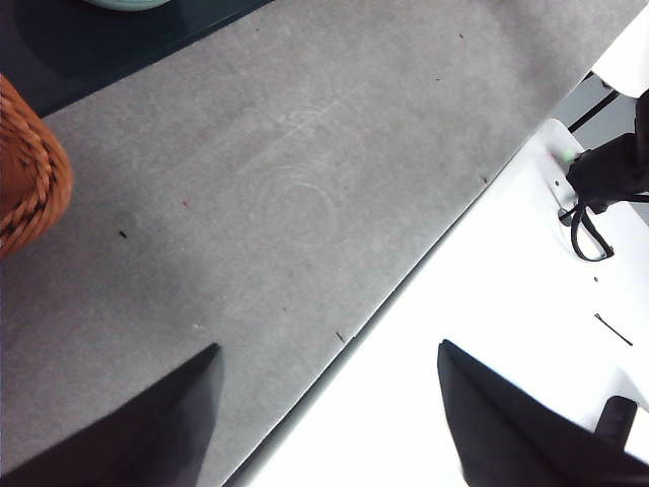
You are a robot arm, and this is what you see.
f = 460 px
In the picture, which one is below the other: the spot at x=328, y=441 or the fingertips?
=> The spot at x=328, y=441
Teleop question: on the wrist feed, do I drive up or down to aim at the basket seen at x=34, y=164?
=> Up
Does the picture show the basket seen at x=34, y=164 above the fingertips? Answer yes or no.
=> Yes
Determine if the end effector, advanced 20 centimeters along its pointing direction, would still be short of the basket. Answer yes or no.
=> No
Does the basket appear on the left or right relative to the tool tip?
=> Left
